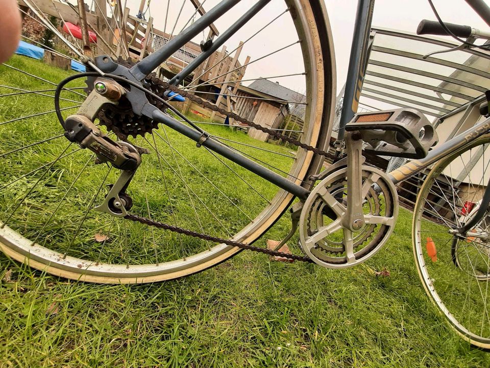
Depth-wise, of the handlebar grip near <441, 30> and the rear derailleur near <105, 144>, the nearer is the rear derailleur.
The longest side of the handlebar grip near <441, 30> is approximately 105 mm.
The estimated length of the rear derailleur near <105, 144> is 194 mm.
